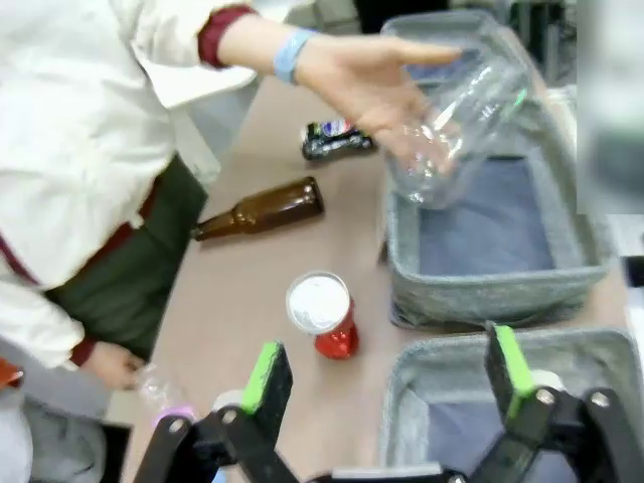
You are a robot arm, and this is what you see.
the red can near (x=318, y=297) how wide
I need it in inches. Answer in JSON.
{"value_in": 1.8}
